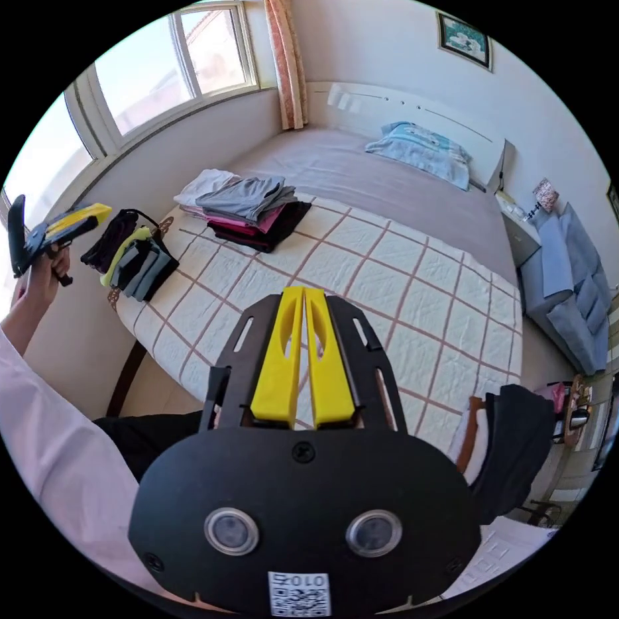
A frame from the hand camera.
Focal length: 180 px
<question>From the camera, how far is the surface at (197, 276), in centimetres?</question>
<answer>71.5 centimetres.</answer>
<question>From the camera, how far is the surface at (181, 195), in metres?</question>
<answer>0.801 metres.</answer>
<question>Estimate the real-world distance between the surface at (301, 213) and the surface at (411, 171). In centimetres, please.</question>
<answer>95.4 centimetres.</answer>
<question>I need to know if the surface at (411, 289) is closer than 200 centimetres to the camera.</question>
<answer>Yes.</answer>
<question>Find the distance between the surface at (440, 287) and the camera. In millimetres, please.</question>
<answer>616 millimetres.</answer>
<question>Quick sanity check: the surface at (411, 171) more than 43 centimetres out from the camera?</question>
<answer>Yes.</answer>
